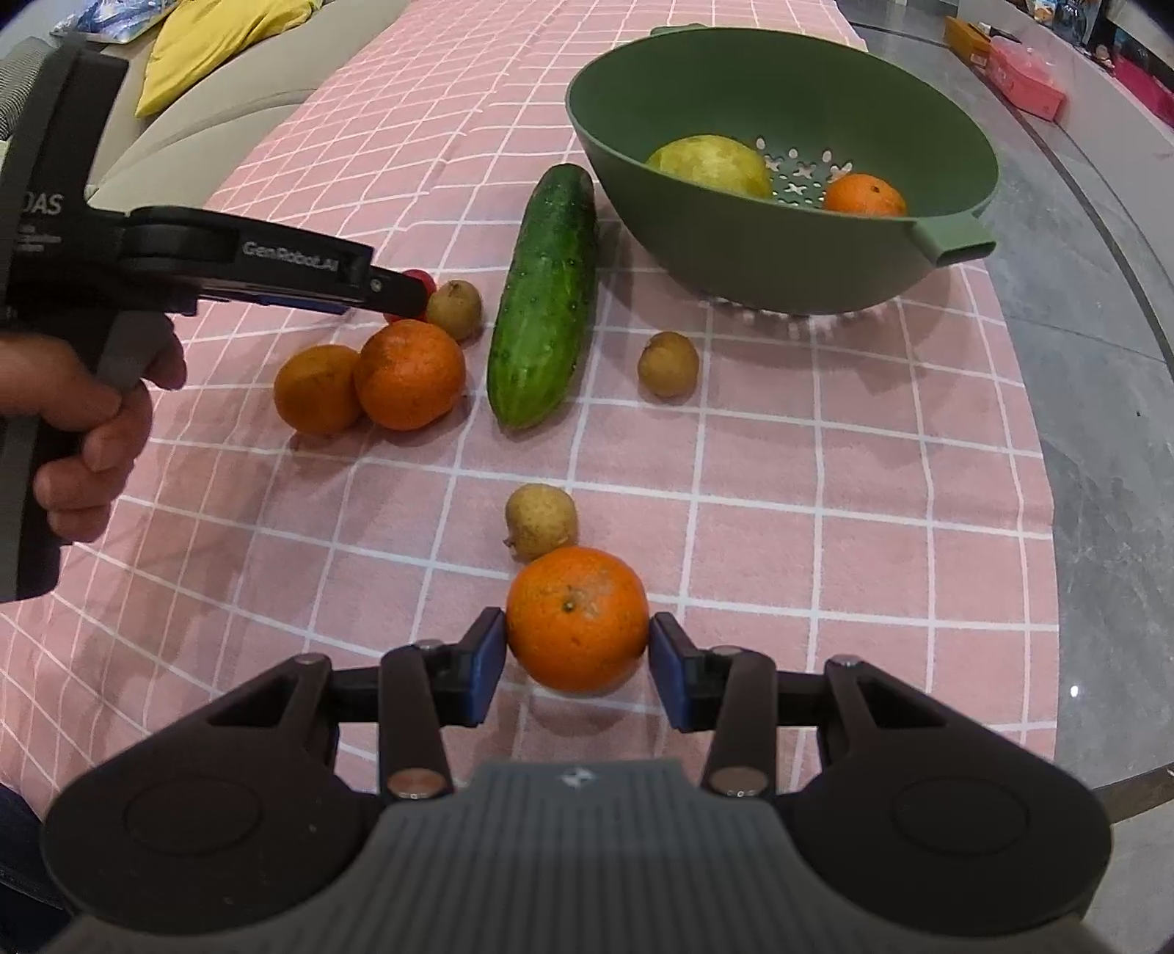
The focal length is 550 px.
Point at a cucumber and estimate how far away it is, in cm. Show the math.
Position in the image: (546, 293)
Edge pixels: (504, 287), (594, 310)
Size in pixels = sqrt((594 - 504)^2 + (310 - 287)^2) = 93 px
Actual size: about 3.8 cm
Depth = focal length * actual size / size in pixels = 550 * 3.8 / 93 = 22.5 cm
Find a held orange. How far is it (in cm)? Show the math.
Position in the image: (577, 621)
Edge pixels: (577, 547), (577, 693)
Size in pixels = 693 - 547 = 146 px
Actual size: about 3.8 cm
Depth = focal length * actual size / size in pixels = 550 * 3.8 / 146 = 14.3 cm
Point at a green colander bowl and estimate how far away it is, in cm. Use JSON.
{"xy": [946, 243], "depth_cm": 13.4}
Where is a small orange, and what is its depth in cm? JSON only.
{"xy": [864, 197], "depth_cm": 20.7}
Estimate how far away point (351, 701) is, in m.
0.086
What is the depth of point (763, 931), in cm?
3.3
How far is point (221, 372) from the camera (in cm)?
27.3
